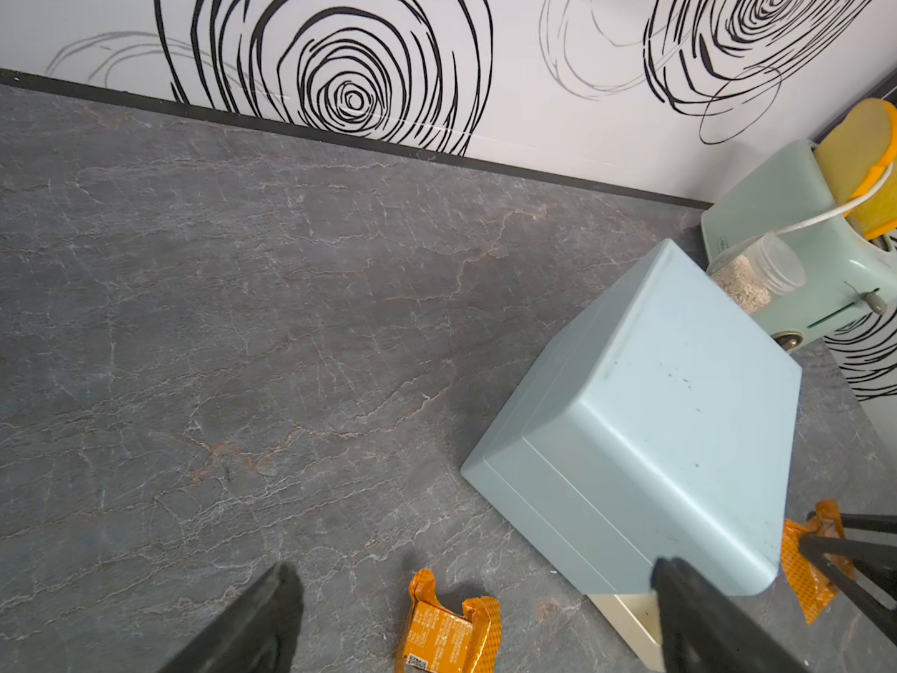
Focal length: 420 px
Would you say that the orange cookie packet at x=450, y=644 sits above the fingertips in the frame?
no
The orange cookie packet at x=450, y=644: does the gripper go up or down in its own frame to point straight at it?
down
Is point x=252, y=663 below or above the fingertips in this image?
below
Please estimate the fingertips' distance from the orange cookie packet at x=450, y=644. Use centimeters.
21.7
